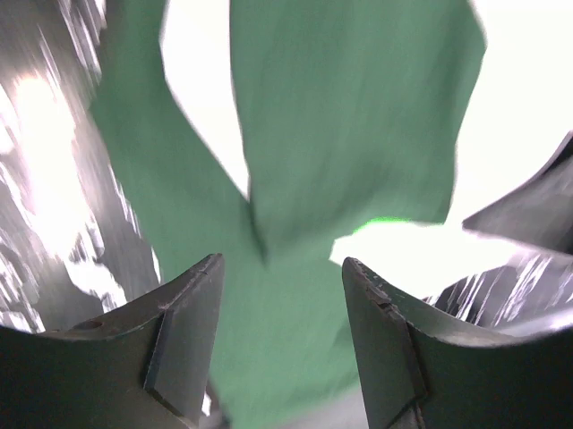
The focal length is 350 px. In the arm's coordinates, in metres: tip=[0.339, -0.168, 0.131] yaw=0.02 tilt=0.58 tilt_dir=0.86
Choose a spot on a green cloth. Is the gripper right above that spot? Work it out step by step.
Green cloth: pixel (353, 89)
Spot straight below the gripper: (218, 178)
Offset right in the image ≈ 0.104 m
Offset up in the image ≈ 0.058 m
Image right, in the arm's axes = (cos(yaw), sin(yaw)) = (cos(0.02), sin(0.02)) = (1.000, 0.020)
Image up, in the arm's axes = (-sin(yaw), cos(yaw)) = (-0.020, 1.000)
Move = offset right · image right + offset up · image up = 0.104 · (1.000, 0.020) + 0.058 · (-0.020, 1.000) = (0.103, 0.060) m
New position = tip + move = (0.339, -0.168) + (0.103, 0.060) = (0.442, -0.108) m
Length of the move = √(0.103² + 0.060²) = 0.119 m
Lined up (within 0.02 m)? 0.119 ≥ 0.02, so no
